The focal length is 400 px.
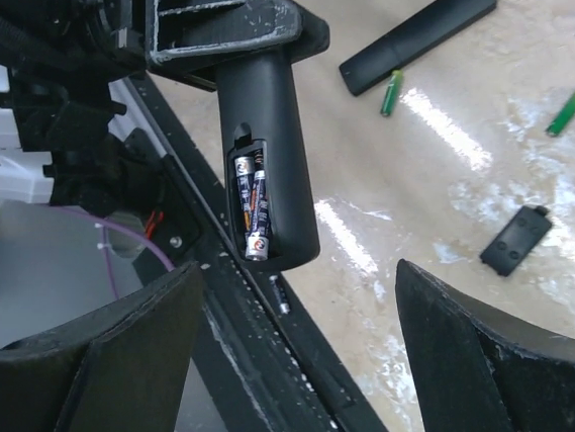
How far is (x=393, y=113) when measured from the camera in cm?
38.3

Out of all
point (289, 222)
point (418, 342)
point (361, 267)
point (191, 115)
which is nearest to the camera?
point (418, 342)

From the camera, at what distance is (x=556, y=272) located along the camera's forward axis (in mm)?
298

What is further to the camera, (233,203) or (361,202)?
(361,202)

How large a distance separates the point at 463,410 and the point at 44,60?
0.305 metres

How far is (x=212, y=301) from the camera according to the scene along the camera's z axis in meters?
0.455

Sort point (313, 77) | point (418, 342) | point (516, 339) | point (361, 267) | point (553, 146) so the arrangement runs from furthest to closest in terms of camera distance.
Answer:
point (313, 77)
point (361, 267)
point (553, 146)
point (418, 342)
point (516, 339)

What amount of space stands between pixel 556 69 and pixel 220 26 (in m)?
0.282

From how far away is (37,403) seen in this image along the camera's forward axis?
0.190 ft

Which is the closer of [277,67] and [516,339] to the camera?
[516,339]

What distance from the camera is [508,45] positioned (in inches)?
13.34

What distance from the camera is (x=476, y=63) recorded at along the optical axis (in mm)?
351

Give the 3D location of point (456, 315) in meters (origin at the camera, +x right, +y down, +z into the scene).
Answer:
(0.039, 0.023, 0.090)

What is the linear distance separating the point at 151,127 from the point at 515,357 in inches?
22.10

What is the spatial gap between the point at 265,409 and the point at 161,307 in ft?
1.125

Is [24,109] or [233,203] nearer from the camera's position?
[233,203]

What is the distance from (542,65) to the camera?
323 millimetres

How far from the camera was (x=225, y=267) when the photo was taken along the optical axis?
0.455 metres

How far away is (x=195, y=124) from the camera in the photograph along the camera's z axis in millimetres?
516

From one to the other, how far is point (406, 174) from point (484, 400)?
0.312 metres

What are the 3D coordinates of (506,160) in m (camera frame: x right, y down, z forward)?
(0.185, -0.047, 0.327)

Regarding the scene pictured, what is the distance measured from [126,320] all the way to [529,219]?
31.9 cm

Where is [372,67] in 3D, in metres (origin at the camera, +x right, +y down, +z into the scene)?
(0.083, -0.146, 0.388)
